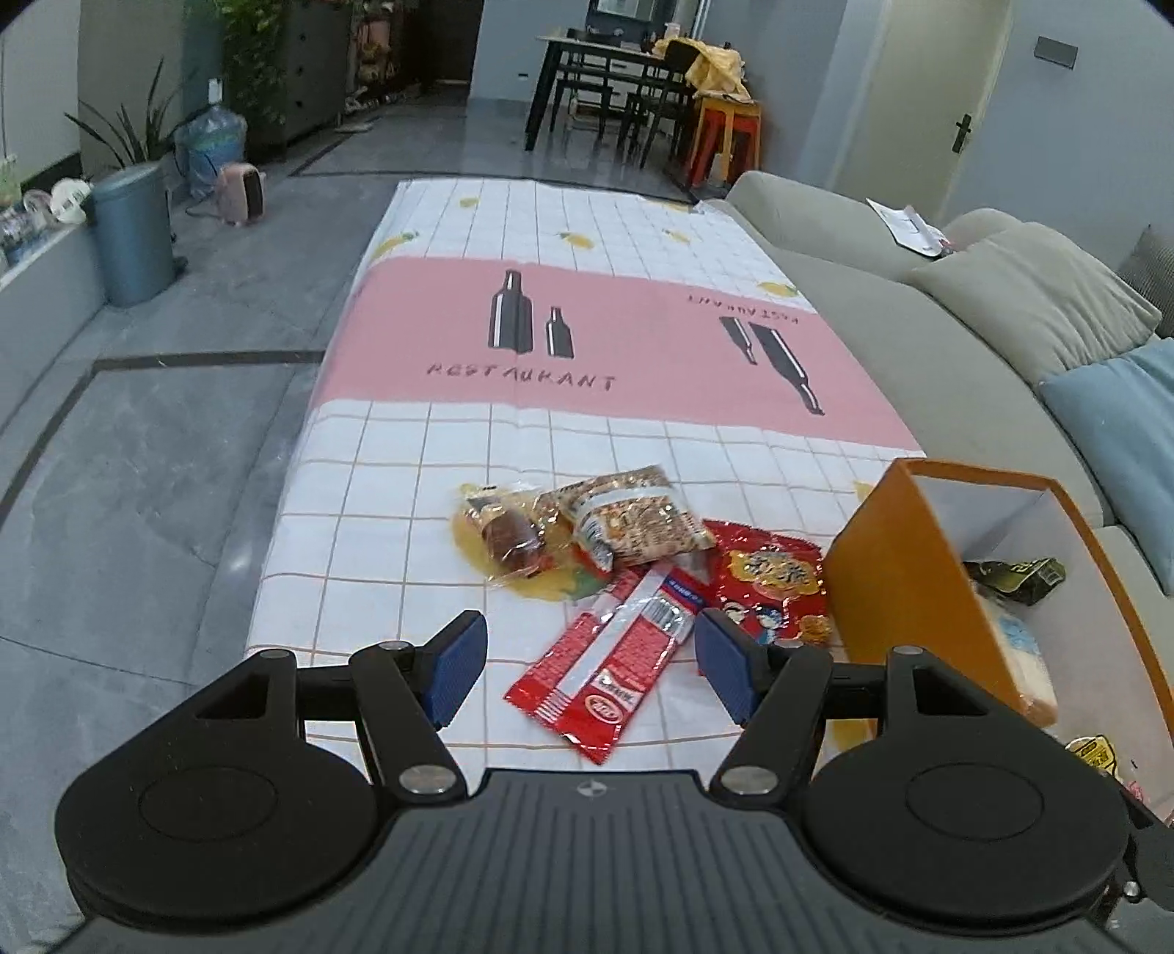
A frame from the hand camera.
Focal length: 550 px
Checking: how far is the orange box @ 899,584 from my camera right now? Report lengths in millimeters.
278
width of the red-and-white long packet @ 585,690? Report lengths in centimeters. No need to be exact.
5
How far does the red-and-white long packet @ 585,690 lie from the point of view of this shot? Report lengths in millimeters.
270
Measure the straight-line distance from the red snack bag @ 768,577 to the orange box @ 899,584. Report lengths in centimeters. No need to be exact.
8
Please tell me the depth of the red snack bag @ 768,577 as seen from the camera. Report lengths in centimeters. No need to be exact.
32
